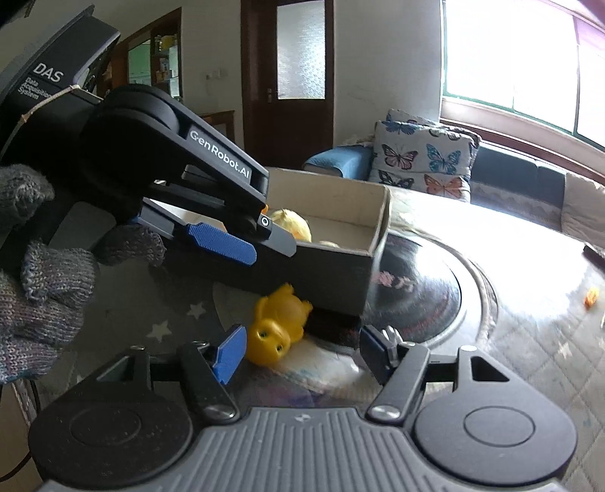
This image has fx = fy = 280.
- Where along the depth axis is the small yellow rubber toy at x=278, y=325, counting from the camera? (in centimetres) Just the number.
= 21.5
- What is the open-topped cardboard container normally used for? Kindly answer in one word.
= Storage
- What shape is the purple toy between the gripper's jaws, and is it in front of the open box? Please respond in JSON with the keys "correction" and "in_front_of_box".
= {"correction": "The toy is yellow rather than purple, and it is shaped like a small animal or figure.", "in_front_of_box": true}
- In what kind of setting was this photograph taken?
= The photograph was taken indoors, in what appears to be a living room of a home.
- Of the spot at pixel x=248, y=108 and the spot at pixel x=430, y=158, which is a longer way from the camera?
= spot at pixel x=248, y=108
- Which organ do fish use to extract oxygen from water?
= Most fish use their gills to extract oxygen from water.
